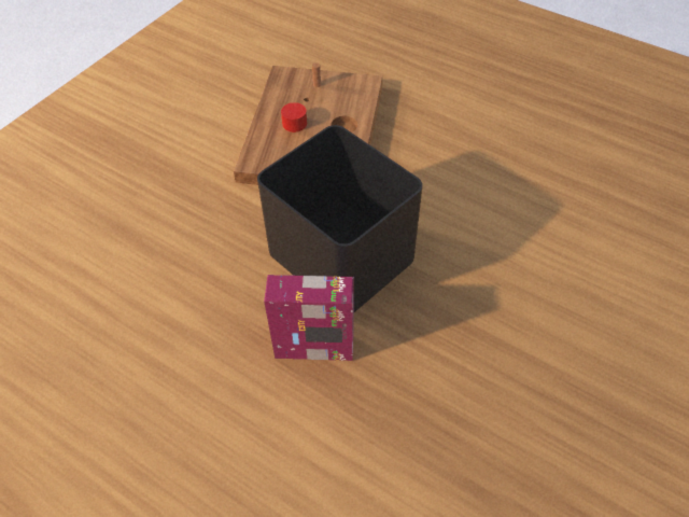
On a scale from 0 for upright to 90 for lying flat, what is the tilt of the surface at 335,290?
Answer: 90°
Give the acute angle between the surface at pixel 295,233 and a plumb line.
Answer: 0°
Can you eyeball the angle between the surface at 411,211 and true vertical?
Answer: 0°
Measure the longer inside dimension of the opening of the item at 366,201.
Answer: 0.087 meters
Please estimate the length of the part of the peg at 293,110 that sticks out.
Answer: 0.015 meters
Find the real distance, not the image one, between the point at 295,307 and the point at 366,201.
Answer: 0.141 meters
